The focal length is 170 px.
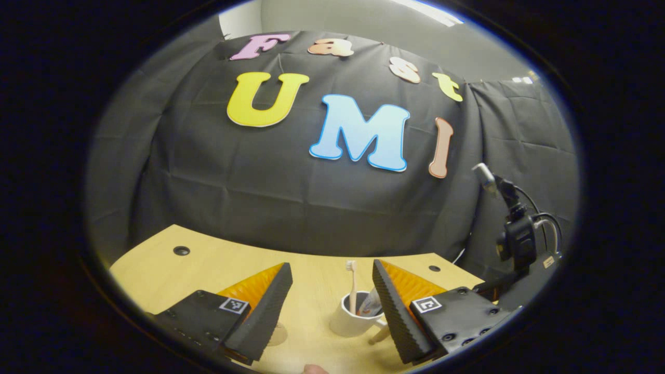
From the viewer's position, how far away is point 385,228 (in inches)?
28.39

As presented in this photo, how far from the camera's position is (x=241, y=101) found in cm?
56.0

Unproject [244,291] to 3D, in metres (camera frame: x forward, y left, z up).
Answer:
(0.081, 0.059, -0.076)

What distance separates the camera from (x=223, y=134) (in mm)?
562

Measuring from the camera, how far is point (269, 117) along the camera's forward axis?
0.598 meters

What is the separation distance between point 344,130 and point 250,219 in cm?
57.2

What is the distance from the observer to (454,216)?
0.801m

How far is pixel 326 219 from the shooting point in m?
0.671

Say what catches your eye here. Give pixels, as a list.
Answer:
- cup (347, 317)
- coaster (278, 335)
- toothbrush (352, 283)

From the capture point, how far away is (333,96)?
62.0cm

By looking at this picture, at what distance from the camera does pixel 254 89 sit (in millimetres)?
559

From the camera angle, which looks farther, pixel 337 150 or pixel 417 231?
pixel 417 231

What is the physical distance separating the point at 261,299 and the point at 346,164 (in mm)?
627

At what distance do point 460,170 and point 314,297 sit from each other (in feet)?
3.335

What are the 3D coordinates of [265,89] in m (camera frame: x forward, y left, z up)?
(0.569, 0.301, 0.520)

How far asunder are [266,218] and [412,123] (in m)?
0.836

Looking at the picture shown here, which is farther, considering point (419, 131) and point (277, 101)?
point (419, 131)
